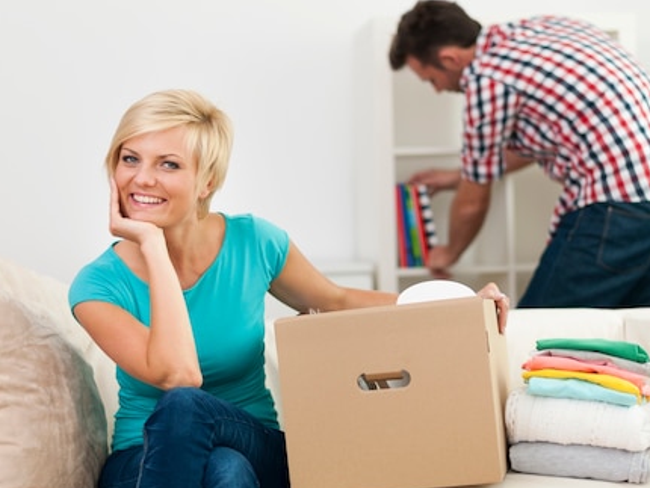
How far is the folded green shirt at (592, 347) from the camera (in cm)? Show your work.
Endpoints: (537, 341), (649, 356)
True size ≈ 18.7 cm
Apparent size = √((649 − 537)² + (356 − 341)²) = 113 px
Focal length ≈ 1130 px
Depth = focal length × true size / apparent size = 1130 × 18.7 / 113 = 187.0 cm
